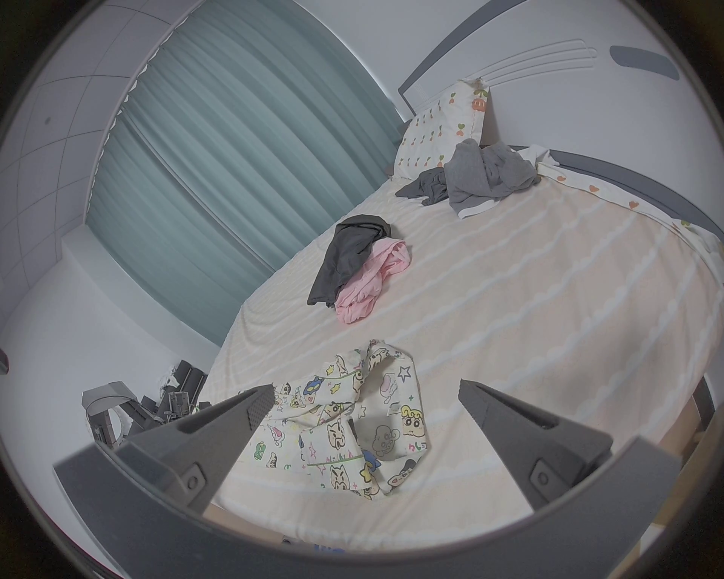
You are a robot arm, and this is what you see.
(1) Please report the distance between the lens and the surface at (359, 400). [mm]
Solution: 307 mm
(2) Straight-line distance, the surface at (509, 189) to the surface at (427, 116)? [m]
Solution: 0.635 m
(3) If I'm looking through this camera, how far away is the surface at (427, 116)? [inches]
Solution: 27.3 in
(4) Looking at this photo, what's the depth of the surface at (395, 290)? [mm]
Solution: 441 mm
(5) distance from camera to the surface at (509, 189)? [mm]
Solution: 384 mm
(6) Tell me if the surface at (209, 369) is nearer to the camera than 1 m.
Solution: no
